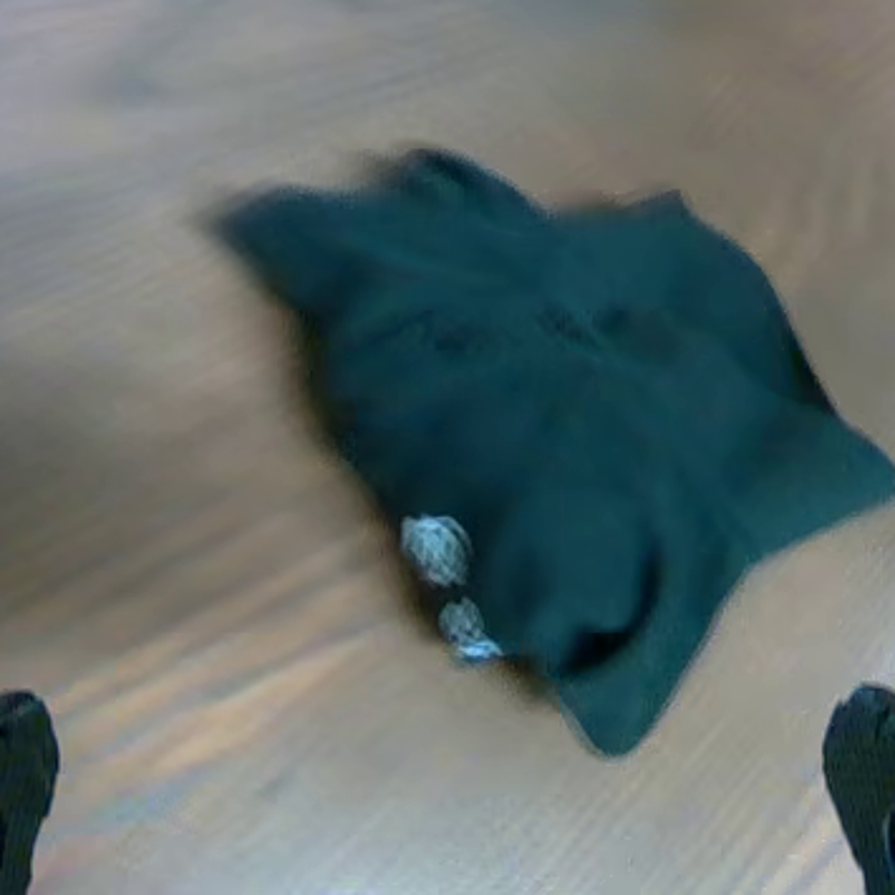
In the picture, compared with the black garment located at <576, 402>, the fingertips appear lower.
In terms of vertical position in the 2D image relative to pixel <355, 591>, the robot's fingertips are further down.
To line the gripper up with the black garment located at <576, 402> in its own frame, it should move 1.7 inches to the right and 1.2 inches down.
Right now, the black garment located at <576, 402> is 7.0 inches from the gripper tips.
